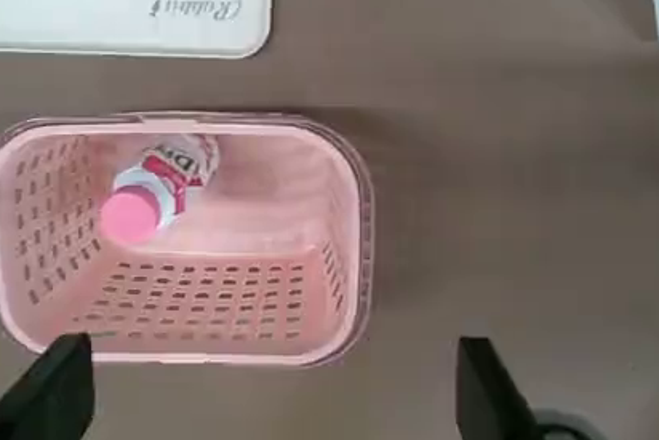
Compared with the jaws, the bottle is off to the left.
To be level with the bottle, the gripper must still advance 28.9 cm.
